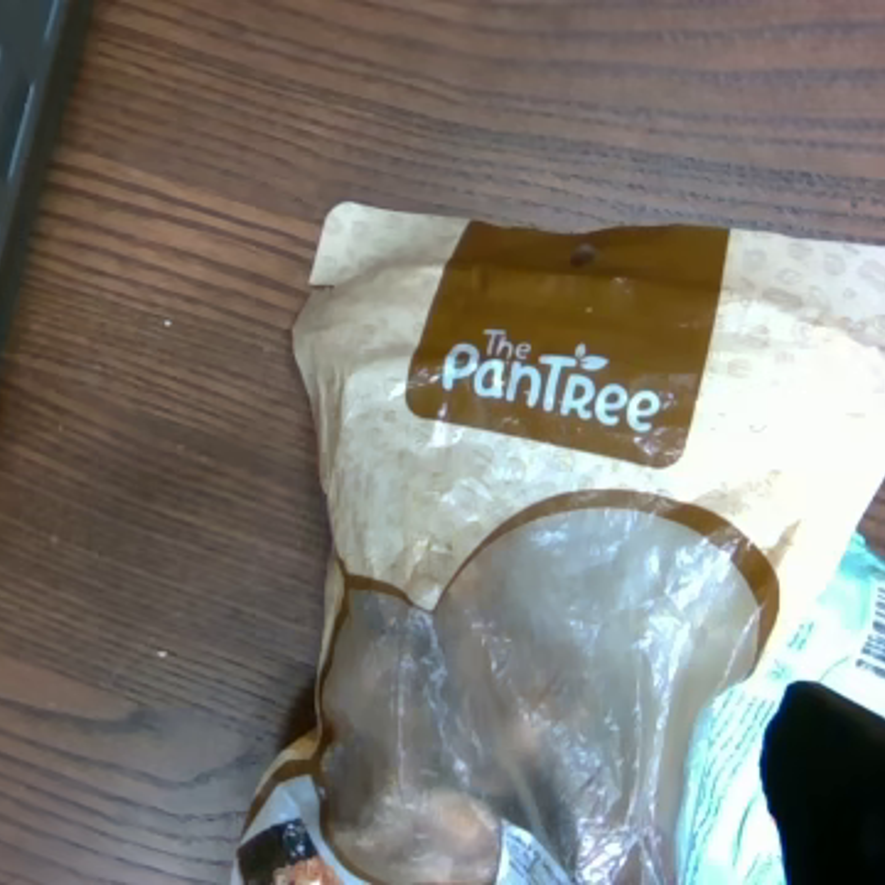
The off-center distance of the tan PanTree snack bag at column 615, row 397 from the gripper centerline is 3 inches right.
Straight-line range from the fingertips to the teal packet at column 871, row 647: 7 inches.
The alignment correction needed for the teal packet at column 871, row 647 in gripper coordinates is 6 inches right and 3 inches down.
